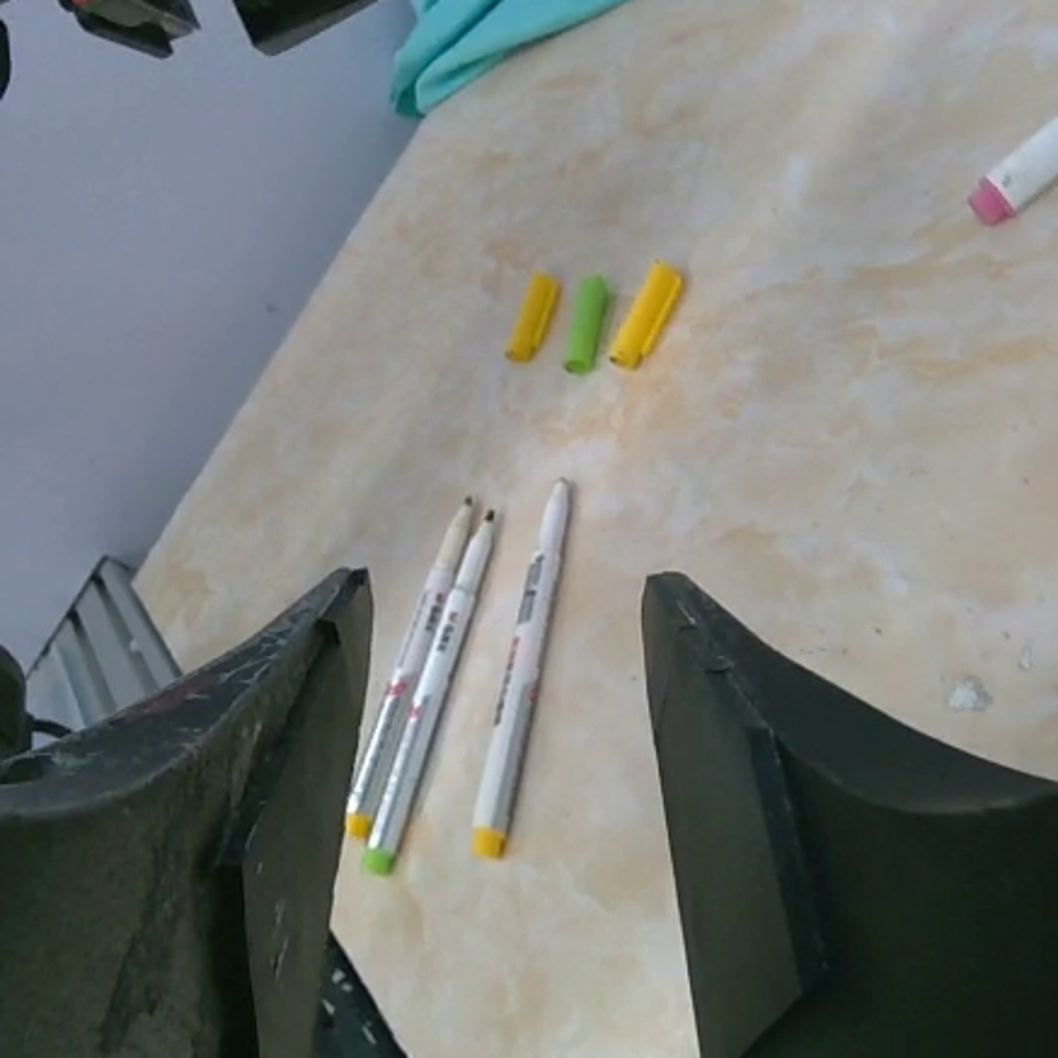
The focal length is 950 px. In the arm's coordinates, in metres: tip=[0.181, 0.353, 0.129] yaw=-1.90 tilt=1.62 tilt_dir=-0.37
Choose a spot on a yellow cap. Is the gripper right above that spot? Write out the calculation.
Yellow cap: pixel (642, 325)
Spot straight below the gripper: (859, 840)
Error right in the picture ≈ -0.025 m
Error up in the picture ≈ 0.193 m
Picture right, in the arm's axes = (cos(yaw), sin(yaw)) = (cos(-1.90), sin(-1.90)) = (-0.323, -0.946)
Picture up, in the arm's axes = (-sin(yaw), cos(yaw)) = (0.946, -0.323)
Move = error right · picture right + error up · picture up = -0.025 · (-0.323, -0.946) + 0.193 · (0.946, -0.323) = (0.191, -0.039) m
Goal = tip + move = (0.181, 0.353) + (0.191, -0.039) = (0.372, 0.314) m
Distance to move = √(0.191² + (-0.039)²) = 0.195 m
Lined up (within 0.02 m)? 0.195 ≥ 0.02, so no
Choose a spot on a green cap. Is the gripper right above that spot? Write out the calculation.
Green cap: pixel (589, 306)
Spot straight below the gripper: (859, 840)
Error right in the picture ≈ -0.047 m
Error up in the picture ≈ 0.223 m
Picture right, in the arm's axes = (cos(yaw), sin(yaw)) = (cos(-1.90), sin(-1.90)) = (-0.323, -0.946)
Picture up, in the arm's axes = (-sin(yaw), cos(yaw)) = (0.946, -0.323)
Move = error right · picture right + error up · picture up = -0.047 · (-0.323, -0.946) + 0.223 · (0.946, -0.323) = (0.226, -0.028) m
Goal = tip + move = (0.181, 0.353) + (0.226, -0.028) = (0.407, 0.325) m
Distance to move = √(0.226² + (-0.028)²) = 0.228 m
Lined up (within 0.02 m)? 0.228 ≥ 0.02, so no
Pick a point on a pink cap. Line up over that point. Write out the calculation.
Pink cap: pixel (986, 199)
Spot straight below the gripper: (859, 840)
Error right in the picture ≈ 0.089 m
Error up in the picture ≈ 0.151 m
Picture right, in the arm's axes = (cos(yaw), sin(yaw)) = (cos(-1.90), sin(-1.90)) = (-0.323, -0.946)
Picture up, in the arm's axes = (-sin(yaw), cos(yaw)) = (0.946, -0.323)
Move = error right · picture right + error up · picture up = 0.089 · (-0.323, -0.946) + 0.151 · (0.946, -0.323) = (0.114, -0.133) m
Goal = tip + move = (0.181, 0.353) + (0.114, -0.133) = (0.295, 0.220) m
Distance to move = √(0.114² + (-0.133)²) = 0.175 m
Already lined up (within 0.02 m)? 0.175 ≥ 0.02, so no
